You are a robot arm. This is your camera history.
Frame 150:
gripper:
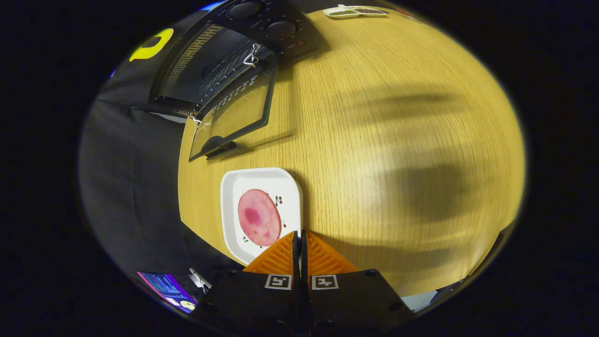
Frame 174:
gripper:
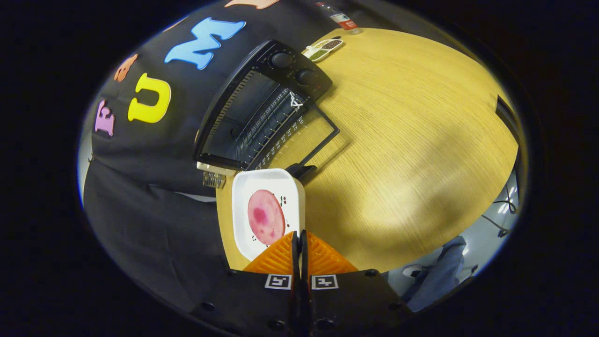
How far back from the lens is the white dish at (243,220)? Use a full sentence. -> In this image, the depth of the white dish at (243,220) is roughly 21.6cm.
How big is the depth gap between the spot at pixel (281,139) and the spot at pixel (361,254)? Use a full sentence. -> From the camera, the spot at pixel (281,139) is more distant than the spot at pixel (361,254) by 15.1cm.
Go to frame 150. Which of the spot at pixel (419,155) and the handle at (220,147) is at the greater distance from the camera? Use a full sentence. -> Between the handle at (220,147) and the spot at pixel (419,155), the one that lies farther from the camera is the handle at (220,147).
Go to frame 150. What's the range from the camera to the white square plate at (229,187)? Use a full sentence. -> The white square plate at (229,187) is at a depth of 21.2cm.
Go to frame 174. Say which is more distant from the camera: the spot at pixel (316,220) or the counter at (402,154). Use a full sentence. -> Of the spot at pixel (316,220) and the counter at (402,154), the one sitting further away is the spot at pixel (316,220).
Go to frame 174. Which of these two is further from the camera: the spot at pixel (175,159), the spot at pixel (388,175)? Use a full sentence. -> Of the spot at pixel (175,159) and the spot at pixel (388,175), the one farther from the camera is the spot at pixel (175,159).
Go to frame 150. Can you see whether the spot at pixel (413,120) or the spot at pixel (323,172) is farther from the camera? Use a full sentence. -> Measured from the camera, the farther of the spot at pixel (413,120) and the spot at pixel (323,172) is the spot at pixel (323,172).
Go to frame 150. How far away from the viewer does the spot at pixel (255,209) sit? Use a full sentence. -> The distance from the camera to the spot at pixel (255,209) is 18.3cm.
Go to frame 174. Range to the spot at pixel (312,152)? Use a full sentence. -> The photo places the spot at pixel (312,152) at a depth of 23.1cm.
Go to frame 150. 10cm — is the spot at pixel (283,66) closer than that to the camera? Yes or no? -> No
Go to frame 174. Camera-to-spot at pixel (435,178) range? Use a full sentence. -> The camera is separated from the spot at pixel (435,178) by 14.4cm.
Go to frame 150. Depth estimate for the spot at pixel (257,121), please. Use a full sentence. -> Seen from the camera, the spot at pixel (257,121) lies at a depth of 13.4cm.
